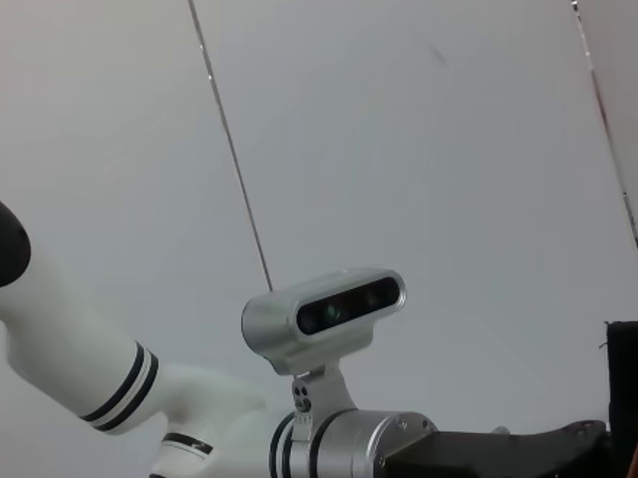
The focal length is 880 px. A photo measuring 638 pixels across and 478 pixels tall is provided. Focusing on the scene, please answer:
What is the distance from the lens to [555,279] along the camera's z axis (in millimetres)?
933

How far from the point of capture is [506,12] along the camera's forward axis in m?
0.929

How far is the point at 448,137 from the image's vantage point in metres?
0.915

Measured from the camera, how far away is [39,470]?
826 millimetres

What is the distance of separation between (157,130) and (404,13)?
0.276 meters

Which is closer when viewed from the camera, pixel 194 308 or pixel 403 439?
pixel 403 439

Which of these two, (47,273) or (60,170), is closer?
(47,273)

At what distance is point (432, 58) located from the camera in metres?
0.914

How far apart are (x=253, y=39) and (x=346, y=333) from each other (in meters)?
0.455

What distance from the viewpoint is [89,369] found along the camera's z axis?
1.753 ft

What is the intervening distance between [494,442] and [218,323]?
0.456 meters

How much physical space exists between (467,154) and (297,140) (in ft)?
0.585

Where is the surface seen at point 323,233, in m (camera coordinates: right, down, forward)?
(0.004, -0.006, 0.889)

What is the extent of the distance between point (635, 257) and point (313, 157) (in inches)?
14.27

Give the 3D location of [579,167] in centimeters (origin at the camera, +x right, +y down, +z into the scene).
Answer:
(27.3, -7.4, 94.0)

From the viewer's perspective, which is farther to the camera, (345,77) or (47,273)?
(345,77)

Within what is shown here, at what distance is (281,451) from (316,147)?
423 millimetres

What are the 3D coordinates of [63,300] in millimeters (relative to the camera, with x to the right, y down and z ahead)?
(-154, 37, 526)

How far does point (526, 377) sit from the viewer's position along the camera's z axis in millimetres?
924

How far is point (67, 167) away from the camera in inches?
33.38

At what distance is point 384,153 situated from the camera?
0.902 meters
